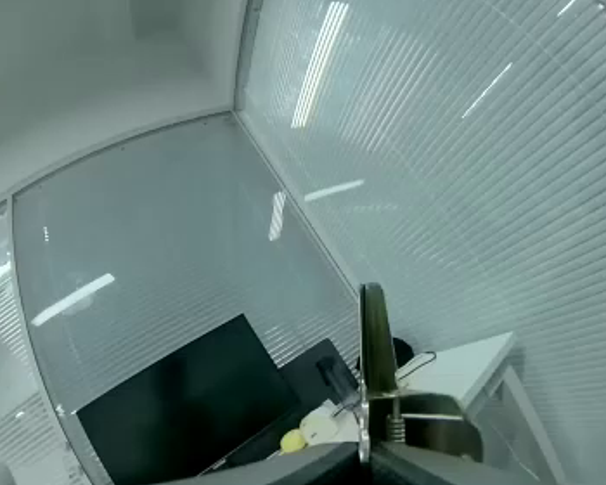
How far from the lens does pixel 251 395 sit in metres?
0.692

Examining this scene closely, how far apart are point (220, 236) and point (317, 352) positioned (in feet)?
2.026

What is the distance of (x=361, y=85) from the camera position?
74.3 centimetres

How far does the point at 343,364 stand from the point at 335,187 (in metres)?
0.663

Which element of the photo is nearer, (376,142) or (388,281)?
(376,142)

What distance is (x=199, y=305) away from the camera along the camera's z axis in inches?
37.34

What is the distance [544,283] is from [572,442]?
525mm

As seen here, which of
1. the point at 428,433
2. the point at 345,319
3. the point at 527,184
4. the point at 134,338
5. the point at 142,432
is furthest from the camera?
the point at 345,319

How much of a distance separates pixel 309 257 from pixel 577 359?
1017mm

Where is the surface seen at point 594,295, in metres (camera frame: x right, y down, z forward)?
(0.583, 0.065, 0.327)

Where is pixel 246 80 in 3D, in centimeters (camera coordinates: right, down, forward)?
(-29.9, -81.9, 131.2)

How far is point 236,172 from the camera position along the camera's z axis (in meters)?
1.317

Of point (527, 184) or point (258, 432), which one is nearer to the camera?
point (527, 184)

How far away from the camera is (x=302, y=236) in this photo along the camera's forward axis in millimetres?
1205

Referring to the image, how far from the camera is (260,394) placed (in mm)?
700

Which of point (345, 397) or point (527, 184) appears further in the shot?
point (345, 397)

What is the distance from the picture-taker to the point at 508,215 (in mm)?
481

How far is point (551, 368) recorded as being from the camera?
16.60 inches

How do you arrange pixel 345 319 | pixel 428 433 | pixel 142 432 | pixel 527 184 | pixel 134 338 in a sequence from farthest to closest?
pixel 345 319 → pixel 134 338 → pixel 142 432 → pixel 527 184 → pixel 428 433

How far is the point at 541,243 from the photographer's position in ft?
1.389

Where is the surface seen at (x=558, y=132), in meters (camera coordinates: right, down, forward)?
(0.448, -0.242, 0.352)

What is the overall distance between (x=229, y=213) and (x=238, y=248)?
0.177m

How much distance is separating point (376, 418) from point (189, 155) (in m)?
1.455
